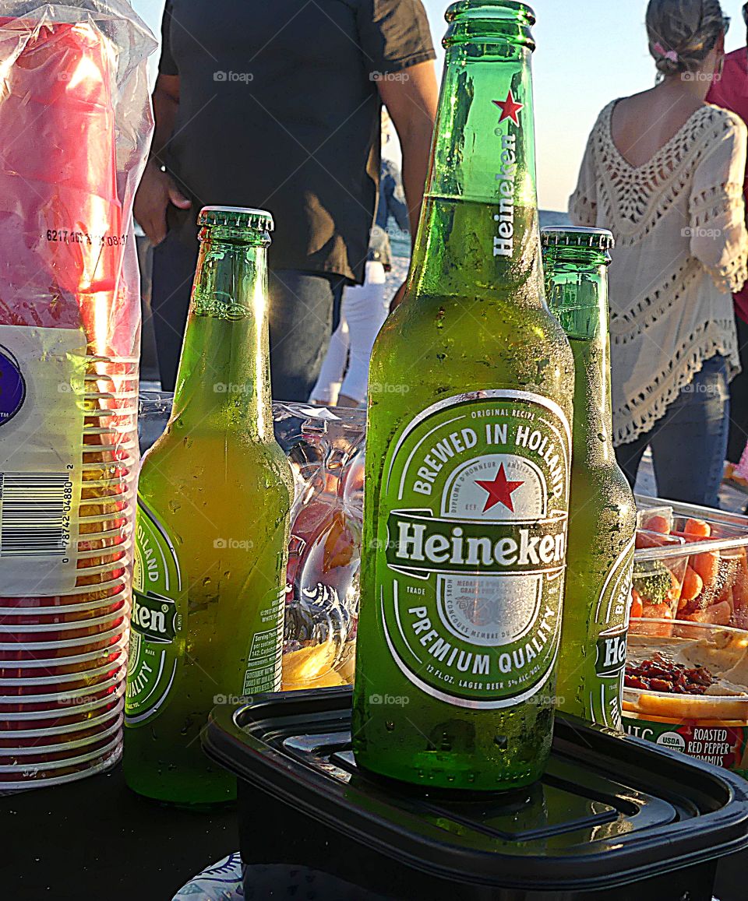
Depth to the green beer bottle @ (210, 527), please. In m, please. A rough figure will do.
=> 0.59 meters
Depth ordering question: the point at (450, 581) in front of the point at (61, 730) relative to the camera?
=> yep
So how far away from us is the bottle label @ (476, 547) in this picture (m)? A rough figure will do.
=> 0.50 meters
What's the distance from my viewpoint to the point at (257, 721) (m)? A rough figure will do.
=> 0.54 meters
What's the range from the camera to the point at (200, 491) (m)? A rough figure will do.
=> 0.60 meters
